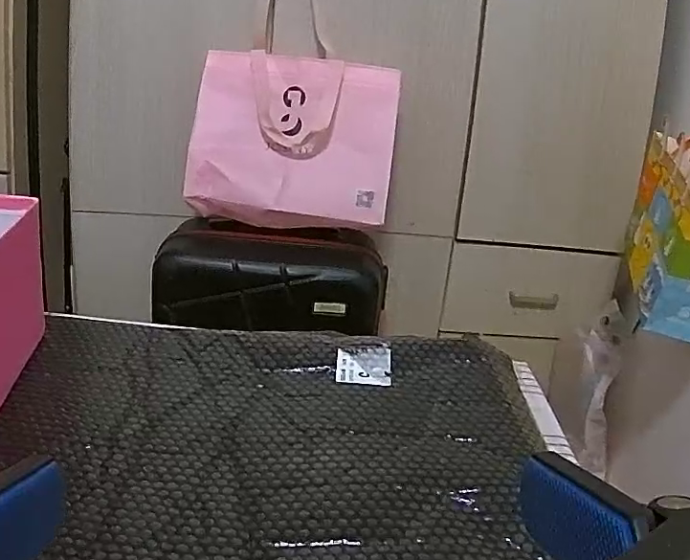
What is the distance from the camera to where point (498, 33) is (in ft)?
3.737

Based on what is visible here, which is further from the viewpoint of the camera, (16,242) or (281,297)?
(281,297)

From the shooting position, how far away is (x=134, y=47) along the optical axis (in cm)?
111.7

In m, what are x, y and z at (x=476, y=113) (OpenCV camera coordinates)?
(0.226, -0.285, 1.191)

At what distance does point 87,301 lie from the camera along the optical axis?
1.291 meters

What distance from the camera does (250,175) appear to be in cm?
107.4

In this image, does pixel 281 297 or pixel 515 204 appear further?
pixel 515 204

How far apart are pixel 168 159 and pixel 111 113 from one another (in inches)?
5.09

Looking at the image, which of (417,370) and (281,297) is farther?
(281,297)

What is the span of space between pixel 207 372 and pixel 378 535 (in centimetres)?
19.3

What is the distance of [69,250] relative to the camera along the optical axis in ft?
4.250

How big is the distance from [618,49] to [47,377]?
3.570 ft

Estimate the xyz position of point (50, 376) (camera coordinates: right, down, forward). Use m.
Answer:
(-0.206, 0.067, 0.469)

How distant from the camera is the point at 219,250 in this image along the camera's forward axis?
107.0 cm

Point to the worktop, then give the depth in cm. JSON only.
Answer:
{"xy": [263, 433], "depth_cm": 44.3}

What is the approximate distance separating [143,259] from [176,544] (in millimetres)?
976

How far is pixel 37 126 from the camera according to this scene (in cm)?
133.9

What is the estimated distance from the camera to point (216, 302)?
3.481ft
